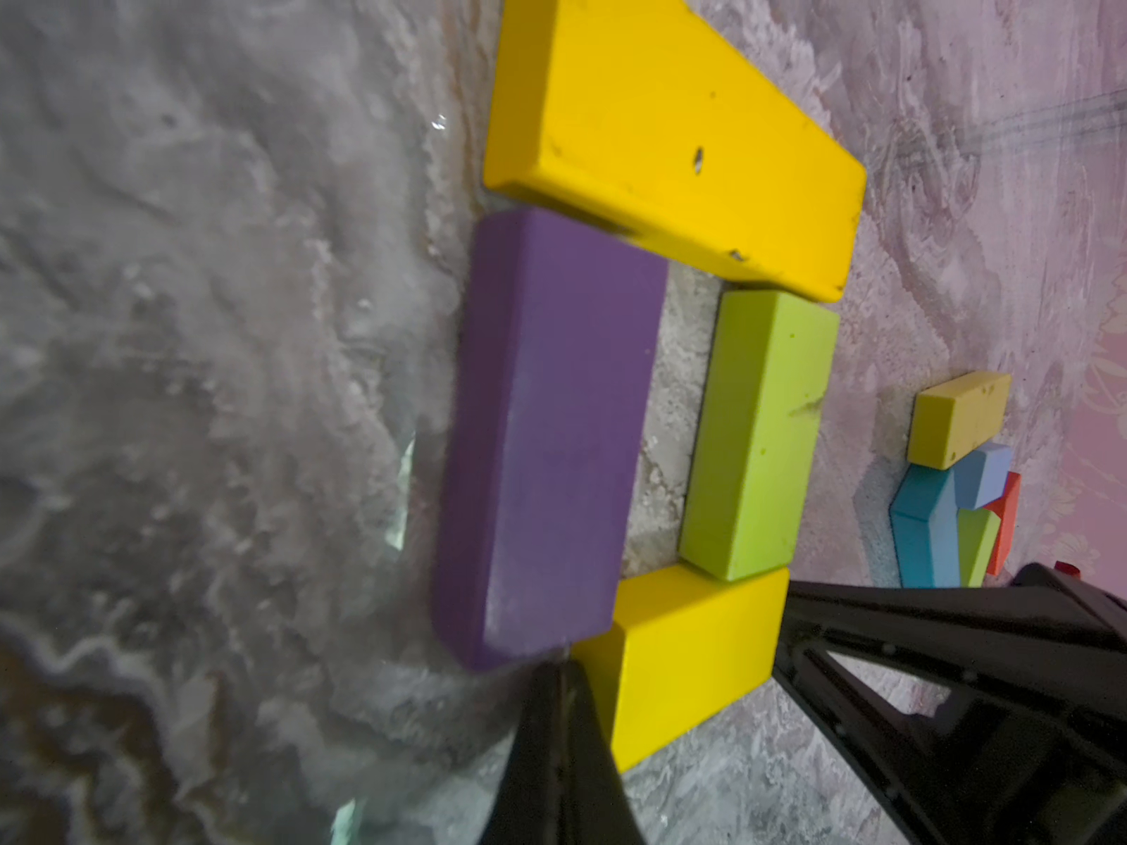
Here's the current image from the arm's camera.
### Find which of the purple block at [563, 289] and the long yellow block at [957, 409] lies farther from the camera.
The long yellow block.

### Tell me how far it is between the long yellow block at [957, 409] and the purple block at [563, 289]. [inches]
8.2 in.

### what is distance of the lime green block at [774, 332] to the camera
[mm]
99 mm.

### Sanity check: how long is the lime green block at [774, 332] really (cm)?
5.9 cm.

